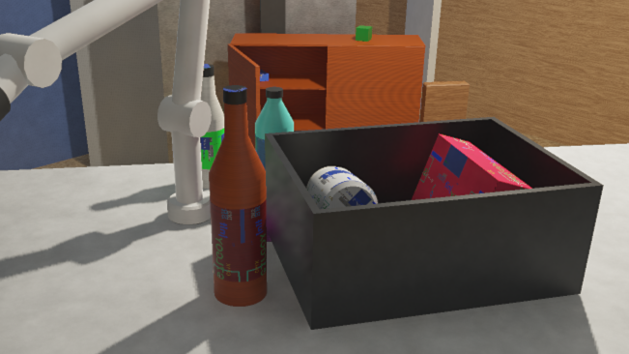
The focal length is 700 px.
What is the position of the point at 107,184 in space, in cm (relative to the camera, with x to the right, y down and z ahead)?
(-40.3, 1.4, 134.1)

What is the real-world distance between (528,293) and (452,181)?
0.642 feet

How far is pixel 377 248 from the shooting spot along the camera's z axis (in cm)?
88.7

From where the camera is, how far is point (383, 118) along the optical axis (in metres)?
2.746

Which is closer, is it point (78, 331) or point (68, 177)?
point (78, 331)

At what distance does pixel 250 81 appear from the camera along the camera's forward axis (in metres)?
2.406

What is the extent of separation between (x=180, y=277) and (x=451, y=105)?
160.8 cm

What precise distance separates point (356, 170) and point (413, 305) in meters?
0.300

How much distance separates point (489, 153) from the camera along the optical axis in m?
1.212

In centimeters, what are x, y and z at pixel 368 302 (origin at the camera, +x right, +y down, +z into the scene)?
(7.1, 16.5, 91.7)

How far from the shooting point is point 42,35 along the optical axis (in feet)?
2.878

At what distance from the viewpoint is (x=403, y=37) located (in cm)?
279.1

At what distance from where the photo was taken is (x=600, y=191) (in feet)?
3.101

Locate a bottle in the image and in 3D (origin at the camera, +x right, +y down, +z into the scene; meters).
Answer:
(238,210), at (-0.099, 0.043, 0.902)

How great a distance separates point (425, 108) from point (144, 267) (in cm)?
155.8

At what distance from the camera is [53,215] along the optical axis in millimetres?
1211
